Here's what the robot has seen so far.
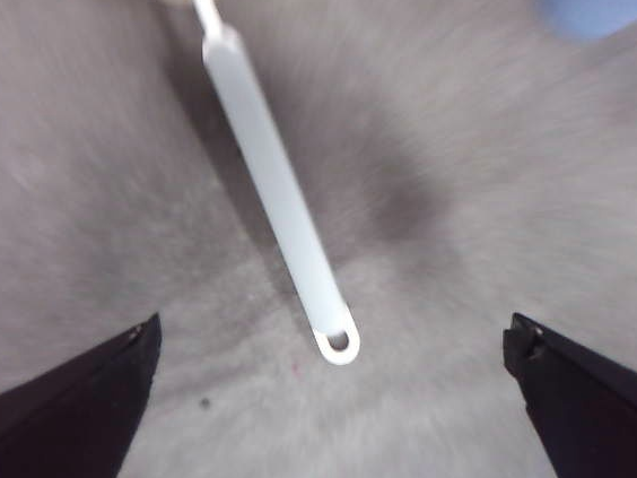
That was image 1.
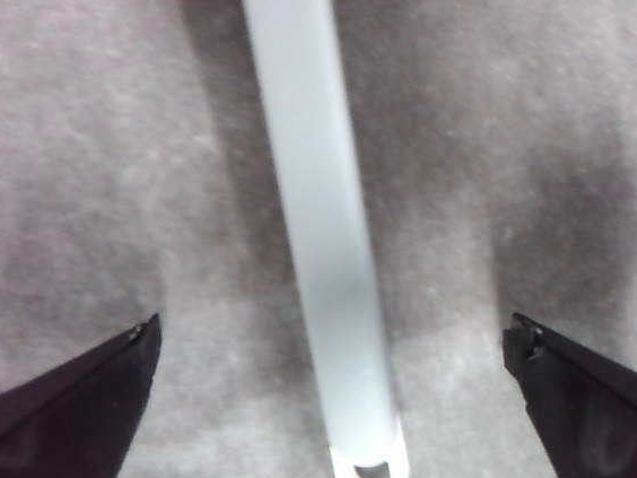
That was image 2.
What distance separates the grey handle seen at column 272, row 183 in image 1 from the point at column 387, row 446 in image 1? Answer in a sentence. The actual distance between the grey handle seen at column 272, row 183 in image 1 and the point at column 387, row 446 in image 1 is close to 13.6 cm.
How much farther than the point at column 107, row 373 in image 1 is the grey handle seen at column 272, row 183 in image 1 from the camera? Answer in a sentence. Subtracting the depth of the point at column 107, row 373 in image 1 from that of the grey handle seen at column 272, row 183 in image 1 gives 14.4 cm.
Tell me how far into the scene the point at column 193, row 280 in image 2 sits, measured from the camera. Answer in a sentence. Seen from the camera, the point at column 193, row 280 in image 2 lies at a depth of 14.0 cm.
